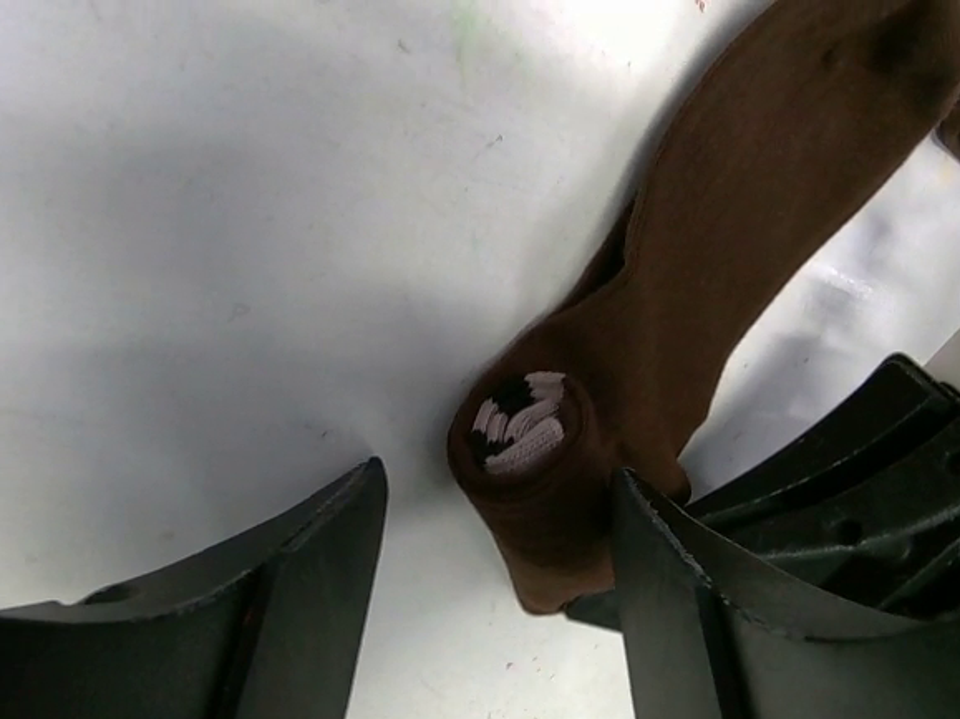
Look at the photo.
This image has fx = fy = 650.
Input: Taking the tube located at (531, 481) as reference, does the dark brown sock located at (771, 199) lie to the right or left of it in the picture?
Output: Right
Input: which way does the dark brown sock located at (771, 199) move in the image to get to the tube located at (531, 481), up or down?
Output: Down
